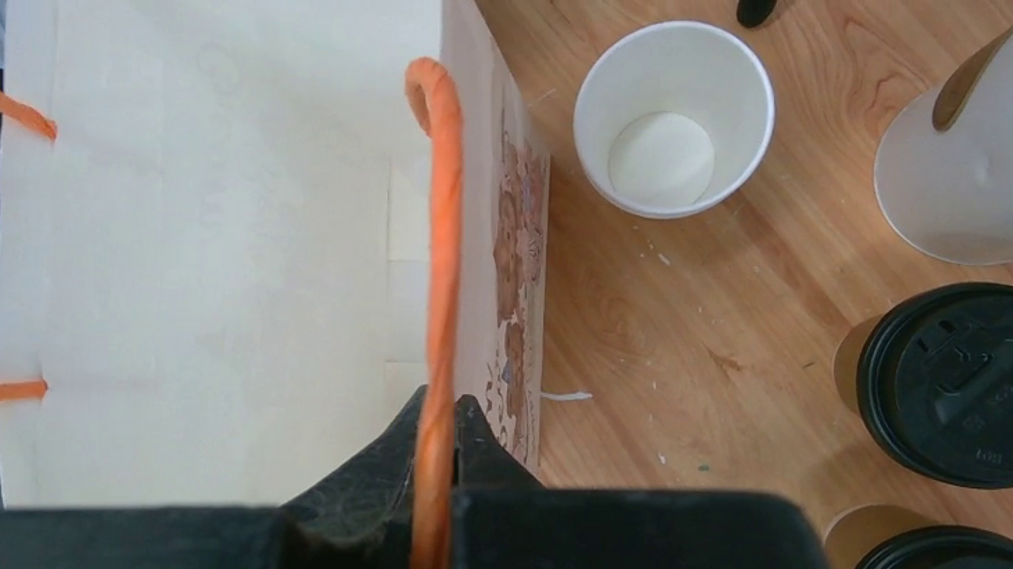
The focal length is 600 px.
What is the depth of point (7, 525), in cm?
3.4
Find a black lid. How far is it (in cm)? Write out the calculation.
Pixel: (960, 368)
Edges: (961, 285), (961, 485)
Span in pixels = 485 - 285 = 200 px
Physical span ~ 8.6 cm
Distance from the camera = focal length * physical span / span in pixels = 600 * 8.6 / 200 = 25.8 cm
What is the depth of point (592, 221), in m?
0.384
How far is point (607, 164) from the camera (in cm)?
35.4
